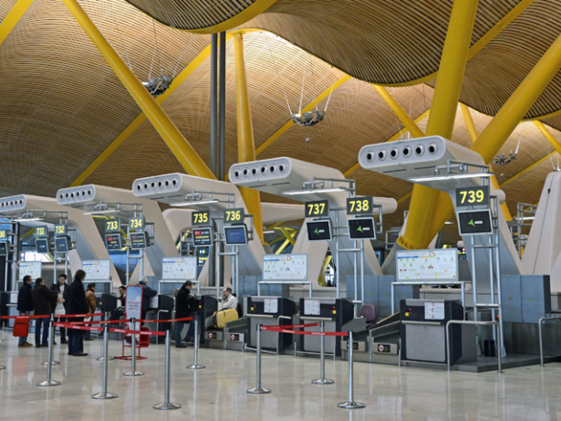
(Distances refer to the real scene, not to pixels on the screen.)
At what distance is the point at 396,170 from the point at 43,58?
18.7m

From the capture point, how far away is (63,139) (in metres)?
31.4

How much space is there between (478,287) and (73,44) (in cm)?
1828

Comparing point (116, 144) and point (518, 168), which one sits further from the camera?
point (518, 168)

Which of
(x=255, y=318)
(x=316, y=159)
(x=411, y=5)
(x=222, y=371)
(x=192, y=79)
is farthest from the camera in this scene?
(x=316, y=159)

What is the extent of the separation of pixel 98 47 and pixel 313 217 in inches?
429

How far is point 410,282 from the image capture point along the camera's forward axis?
43.7ft

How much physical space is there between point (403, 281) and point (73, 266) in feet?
42.6

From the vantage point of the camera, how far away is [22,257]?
43.5m

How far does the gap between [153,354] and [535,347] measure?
7438mm

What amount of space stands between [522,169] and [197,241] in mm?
38782

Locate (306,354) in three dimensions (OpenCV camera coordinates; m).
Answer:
(0.51, 2.89, 13.29)

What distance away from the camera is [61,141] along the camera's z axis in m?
31.5

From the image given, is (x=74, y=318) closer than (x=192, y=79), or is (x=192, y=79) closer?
(x=74, y=318)

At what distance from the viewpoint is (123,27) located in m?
25.5

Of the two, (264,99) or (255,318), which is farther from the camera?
(264,99)

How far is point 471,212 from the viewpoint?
11655 mm

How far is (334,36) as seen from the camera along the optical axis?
73.3 ft

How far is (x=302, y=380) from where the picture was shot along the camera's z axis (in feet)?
32.1

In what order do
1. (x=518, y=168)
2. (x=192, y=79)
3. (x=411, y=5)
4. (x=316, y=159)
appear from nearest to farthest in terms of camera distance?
(x=411, y=5) < (x=192, y=79) < (x=316, y=159) < (x=518, y=168)

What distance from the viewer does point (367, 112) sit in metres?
37.6

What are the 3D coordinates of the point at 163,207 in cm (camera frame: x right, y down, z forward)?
(-803, -19, 4532)

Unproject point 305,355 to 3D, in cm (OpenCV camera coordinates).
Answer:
(49, 292, 1332)
